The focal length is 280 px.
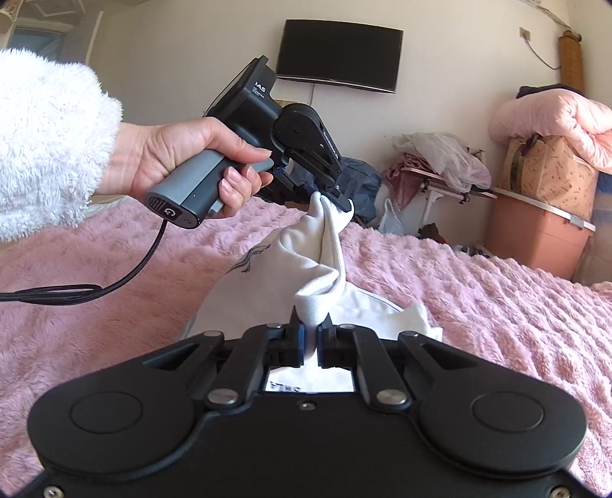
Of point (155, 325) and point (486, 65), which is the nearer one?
point (155, 325)

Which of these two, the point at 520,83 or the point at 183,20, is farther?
the point at 183,20

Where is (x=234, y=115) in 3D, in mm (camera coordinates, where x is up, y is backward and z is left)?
(112, -222, 62)

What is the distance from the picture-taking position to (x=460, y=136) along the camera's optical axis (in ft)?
4.736

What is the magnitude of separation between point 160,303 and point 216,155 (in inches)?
9.17

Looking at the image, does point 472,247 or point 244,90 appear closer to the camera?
point 244,90

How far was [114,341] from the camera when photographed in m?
0.256

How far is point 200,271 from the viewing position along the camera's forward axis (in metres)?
0.446

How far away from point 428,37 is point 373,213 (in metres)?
1.202

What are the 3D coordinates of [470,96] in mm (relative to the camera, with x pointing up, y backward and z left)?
(914, -1347, -997)

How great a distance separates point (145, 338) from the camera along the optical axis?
0.276 m

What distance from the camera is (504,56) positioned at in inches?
46.68

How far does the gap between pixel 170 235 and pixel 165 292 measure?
200mm

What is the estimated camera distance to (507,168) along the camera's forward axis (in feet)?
3.948

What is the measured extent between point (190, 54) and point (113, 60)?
0.968m

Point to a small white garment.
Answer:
(306, 268)

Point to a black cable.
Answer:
(118, 285)

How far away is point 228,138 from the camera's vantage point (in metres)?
0.208

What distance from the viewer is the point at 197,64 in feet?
5.445
